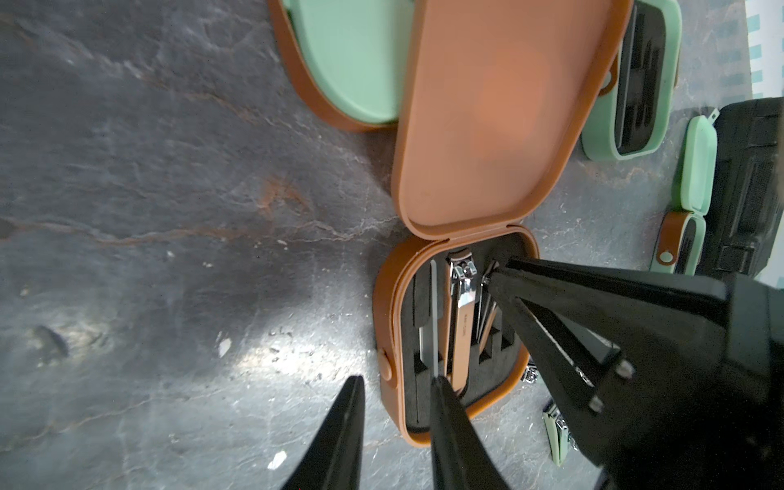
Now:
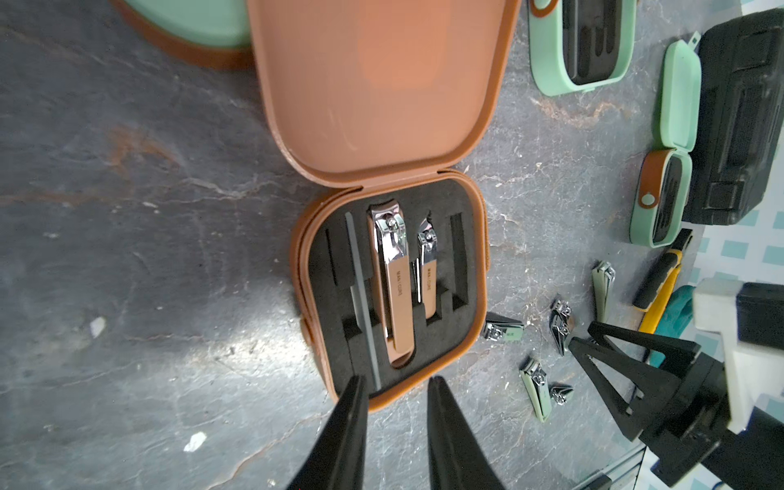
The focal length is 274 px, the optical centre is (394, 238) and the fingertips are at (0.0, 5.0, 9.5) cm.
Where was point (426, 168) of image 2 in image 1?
[499, 223]
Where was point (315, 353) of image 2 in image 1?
[391, 385]
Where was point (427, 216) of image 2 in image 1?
[492, 265]
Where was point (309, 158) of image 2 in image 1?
[414, 213]
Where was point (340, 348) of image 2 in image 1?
[410, 382]
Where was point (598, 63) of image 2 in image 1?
[636, 135]
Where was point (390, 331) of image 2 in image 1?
[450, 368]
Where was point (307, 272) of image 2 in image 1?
[399, 311]
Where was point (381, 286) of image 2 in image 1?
[449, 326]
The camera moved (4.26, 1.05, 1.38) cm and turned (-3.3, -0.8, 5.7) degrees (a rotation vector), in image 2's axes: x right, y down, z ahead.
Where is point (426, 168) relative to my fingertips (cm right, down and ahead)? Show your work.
Same point in image 1: (499, 223)
Lens distortion: small
With the camera's turn undone = (499, 223) rotated by (3.3, 0.8, -5.7) degrees = (501, 196)
Shift in x = 501 − 426 = 75 px
Pixels from centre = 501 − 394 = 107 px
Depth = (focal length × move right − pixels from centre × move ahead) ÷ shift = (274 × 4.26 − 107 × 1.38) ÷ 75 = (1167.24 − 147.66) ÷ 75 = 1019.58 ÷ 75 = 13.6 cm
Right of the camera ≈ 1.6 cm
Down from the camera ≈ -3.2 cm
Offset = (right, down, depth) − fingertips = (1.6, -3.2, 13.6) − (0.0, 5.0, 9.5) = (1.6, -8.2, 4.1) cm
Is that point where the fingertips would close? no
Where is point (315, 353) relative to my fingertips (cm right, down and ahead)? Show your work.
Same point in image 1: (391, 385)
Lens distortion: small
With the camera's turn undone = (391, 385) rotated by (3.3, 0.8, -5.7) degrees = (408, 365)
Shift in x = 408 − 315 = 93 px
Pixels from centre = 408 − 394 = 14 px
Depth = (focal length × move right − pixels from centre × move ahead) ÷ shift = (274 × 4.26 − 14 × 1.38) ÷ 93 = (1167.24 − 19.32) ÷ 93 = 1147.92 ÷ 93 = 12.3 cm
Right of the camera ≈ -3.6 cm
Down from the camera ≈ 4.9 cm
Offset = (right, down, depth) − fingertips = (-3.6, 4.9, 12.3) − (0.0, 5.0, 9.5) = (-3.6, -0.1, 2.8) cm
Is that point where the fingertips would close? no
